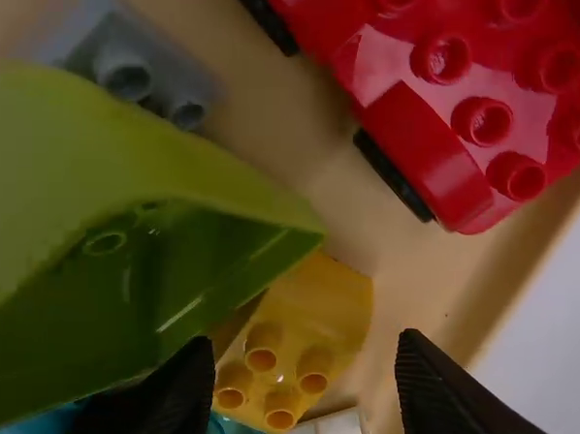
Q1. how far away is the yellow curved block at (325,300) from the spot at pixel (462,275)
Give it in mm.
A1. 49 mm

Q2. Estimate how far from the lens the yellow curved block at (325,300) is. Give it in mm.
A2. 99 mm

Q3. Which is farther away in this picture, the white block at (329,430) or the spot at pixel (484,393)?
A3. The white block at (329,430)

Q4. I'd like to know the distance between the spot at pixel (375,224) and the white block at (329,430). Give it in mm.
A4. 84 mm

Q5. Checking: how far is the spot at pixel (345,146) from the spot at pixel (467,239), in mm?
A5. 49 mm

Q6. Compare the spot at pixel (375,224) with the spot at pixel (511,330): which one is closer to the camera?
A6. The spot at pixel (375,224)

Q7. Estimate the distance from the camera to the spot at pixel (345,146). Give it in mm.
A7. 101 mm

